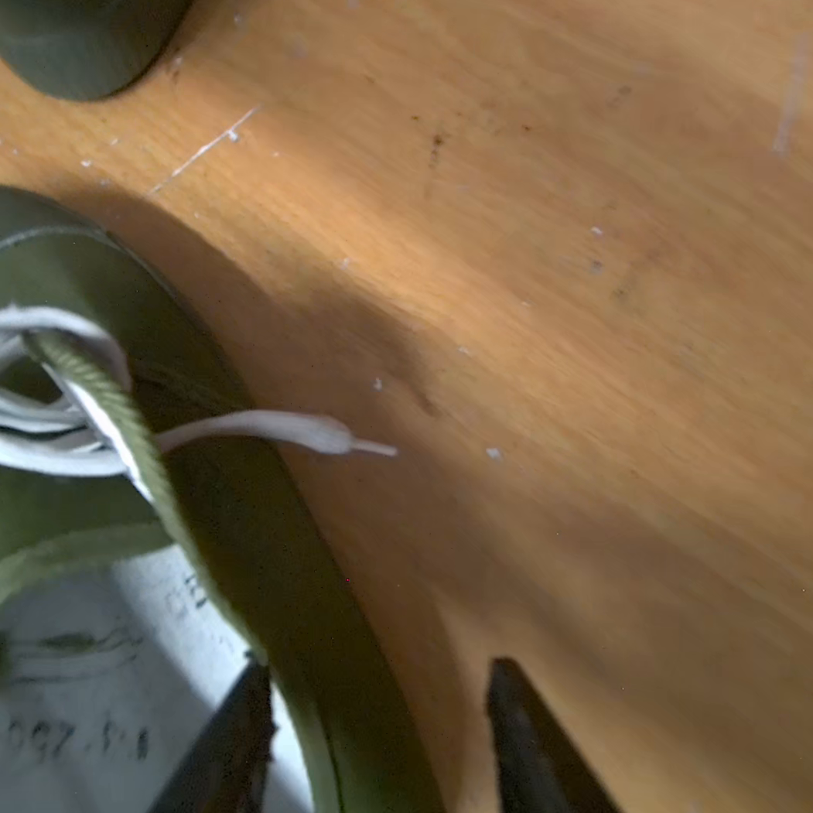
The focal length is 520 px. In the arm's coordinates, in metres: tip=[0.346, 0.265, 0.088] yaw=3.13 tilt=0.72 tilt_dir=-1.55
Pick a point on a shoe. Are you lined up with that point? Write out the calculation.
Shoe: at (76, 3)
Where the gripper would land, going straight down: (371, 626)
Gap right in the image ≈ -0.105 m
Gap up in the image ≈ 0.195 m
Image right, in the arm's axes = (cos(yaw), sin(yaw)) = (cos(3.13), sin(3.13)) = (-1.000, 0.012)
Image up, in the arm's axes = (-sin(yaw), cos(yaw)) = (-0.012, -1.000)
Move = gap right × image right + gap up × image up = -0.105 × (-1.000, 0.012) + 0.195 × (-0.012, -1.000) = (0.103, -0.196) m
New position = tip + move = (0.346, 0.265) + (0.103, -0.196) = (0.449, 0.069) m
Distance to move = √(0.103² + (-0.196)²) = 0.221 m
Lined up (within 0.02 m)? 0.221 ≥ 0.02, so no
